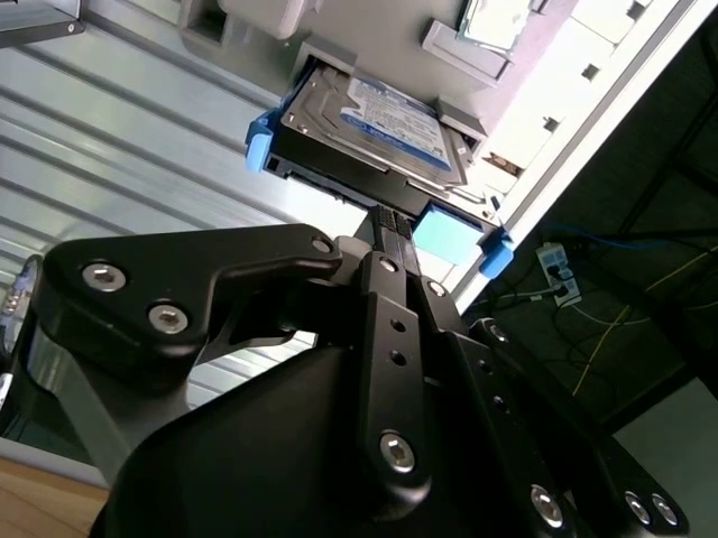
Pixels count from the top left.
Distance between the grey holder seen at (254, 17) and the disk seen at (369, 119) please 7.3 cm
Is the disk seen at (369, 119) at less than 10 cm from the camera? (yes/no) No
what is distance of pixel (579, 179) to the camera 114.3 cm
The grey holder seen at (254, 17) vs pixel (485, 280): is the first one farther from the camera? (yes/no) No
